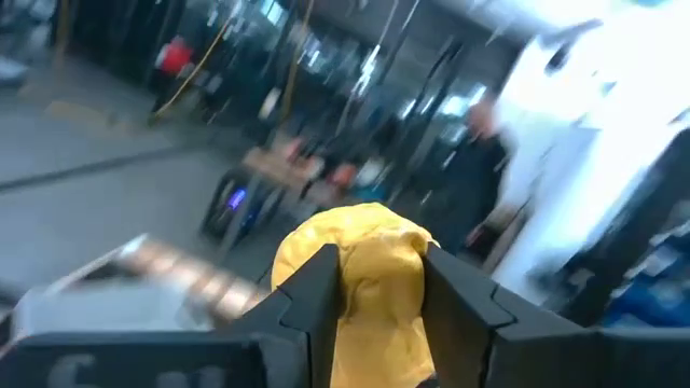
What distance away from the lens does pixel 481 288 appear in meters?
0.074

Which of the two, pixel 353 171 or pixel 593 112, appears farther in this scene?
pixel 593 112

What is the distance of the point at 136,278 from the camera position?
24.57 inches

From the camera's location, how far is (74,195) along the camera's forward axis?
2.301 meters

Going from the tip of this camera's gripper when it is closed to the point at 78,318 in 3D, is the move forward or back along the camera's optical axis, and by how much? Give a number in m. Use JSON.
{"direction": "forward", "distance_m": 0.358}

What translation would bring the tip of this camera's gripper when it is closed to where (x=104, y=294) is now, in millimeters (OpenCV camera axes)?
(-348, 116, 371)

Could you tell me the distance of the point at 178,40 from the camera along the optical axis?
14.179 feet

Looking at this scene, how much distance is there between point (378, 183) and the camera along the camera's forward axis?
2.277m

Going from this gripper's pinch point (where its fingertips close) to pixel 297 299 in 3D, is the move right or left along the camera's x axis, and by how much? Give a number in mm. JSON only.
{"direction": "left", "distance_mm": 20}

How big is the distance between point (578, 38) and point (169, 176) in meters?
4.554

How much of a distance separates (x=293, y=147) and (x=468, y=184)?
3.520 ft

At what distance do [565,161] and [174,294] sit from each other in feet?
14.987

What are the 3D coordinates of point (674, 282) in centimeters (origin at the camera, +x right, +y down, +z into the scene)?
(309.0, 80.5, 326.4)

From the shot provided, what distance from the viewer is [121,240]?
210.7 cm

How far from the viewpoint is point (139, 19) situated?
4.391m

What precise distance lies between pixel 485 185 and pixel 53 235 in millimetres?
2528

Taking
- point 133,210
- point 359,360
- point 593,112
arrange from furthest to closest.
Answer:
point 593,112 → point 133,210 → point 359,360

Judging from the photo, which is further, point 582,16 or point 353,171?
point 582,16

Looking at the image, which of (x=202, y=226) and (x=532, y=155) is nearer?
(x=202, y=226)

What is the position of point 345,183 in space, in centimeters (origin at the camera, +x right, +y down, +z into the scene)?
(-0.9, -7.9, 198.3)

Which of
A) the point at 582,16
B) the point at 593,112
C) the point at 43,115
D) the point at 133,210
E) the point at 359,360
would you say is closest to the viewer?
the point at 359,360

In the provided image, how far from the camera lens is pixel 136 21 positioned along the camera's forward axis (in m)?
4.403

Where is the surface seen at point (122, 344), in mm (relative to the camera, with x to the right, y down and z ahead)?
(-23, 15, 35)

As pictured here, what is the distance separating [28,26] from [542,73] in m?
5.870

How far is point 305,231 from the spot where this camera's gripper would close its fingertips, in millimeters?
25

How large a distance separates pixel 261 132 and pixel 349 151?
2741mm

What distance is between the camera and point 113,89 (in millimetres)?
4570
